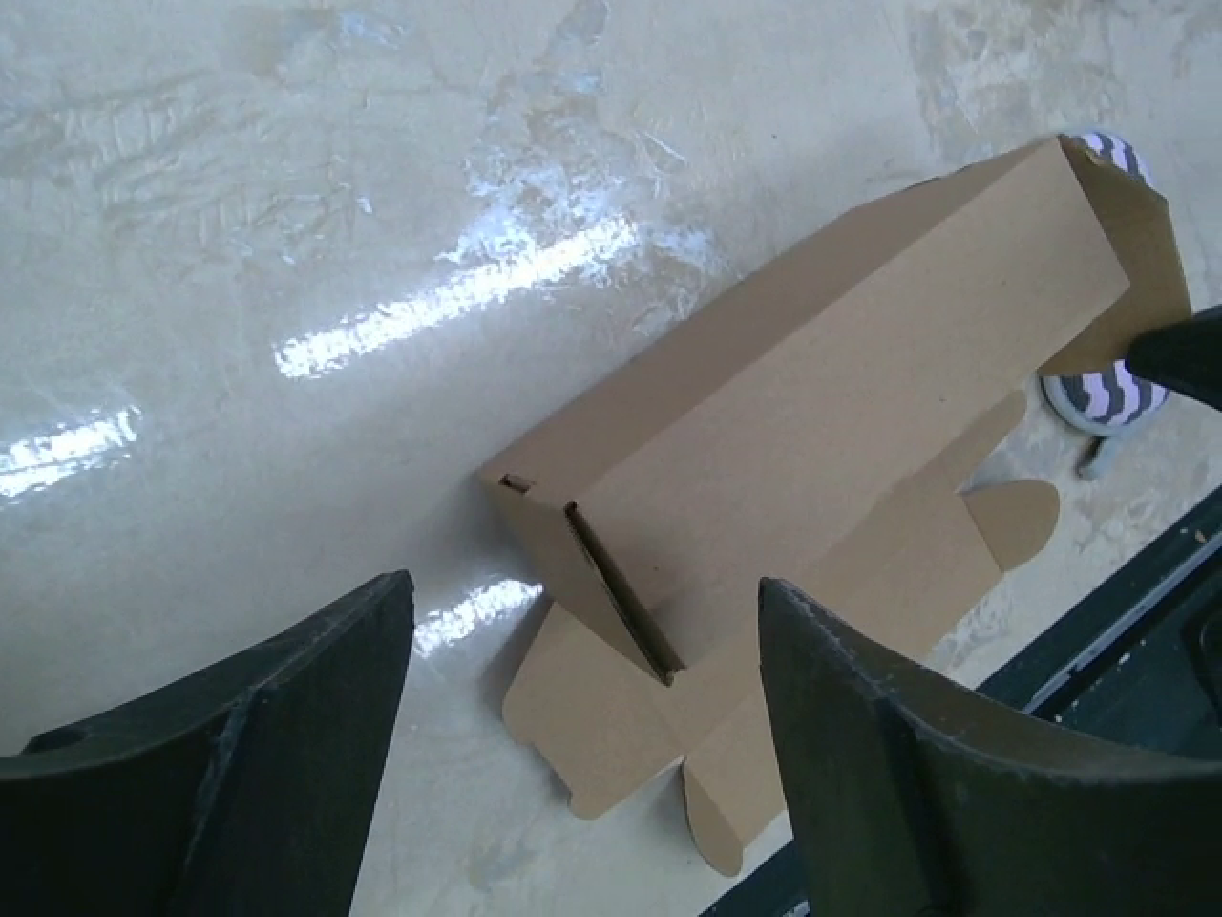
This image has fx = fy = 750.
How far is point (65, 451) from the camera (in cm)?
21.0
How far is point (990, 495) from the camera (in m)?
0.350
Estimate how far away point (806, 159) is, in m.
0.308
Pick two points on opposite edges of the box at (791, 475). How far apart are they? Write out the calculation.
True size ~ 25.7 cm
Endpoints: (537, 745), (1093, 157)
Apparent size = sqrt((1093 - 537)**2 + (745 - 157)**2) = 809 px
